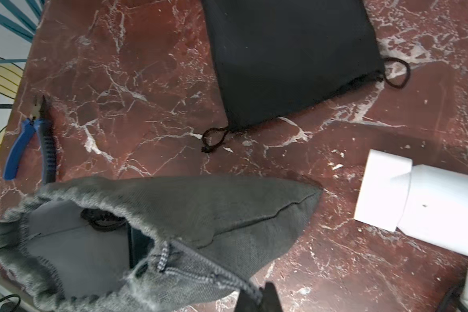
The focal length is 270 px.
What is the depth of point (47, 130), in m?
0.469
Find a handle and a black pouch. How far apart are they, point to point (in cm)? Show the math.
Handle: pixel (28, 131), depth ≈ 47.7 cm
Black pouch: pixel (293, 43), depth ≈ 34.6 cm
Difference across the image ≈ 46.4 cm
Depth difference = 47.7 − 34.6 = 13.1 cm
Distance = √(difference across the image² + depth difference²) = √(46.4² + 13.1²) = 48.2 cm
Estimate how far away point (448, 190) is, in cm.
22.9
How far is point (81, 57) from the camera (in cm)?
48.0
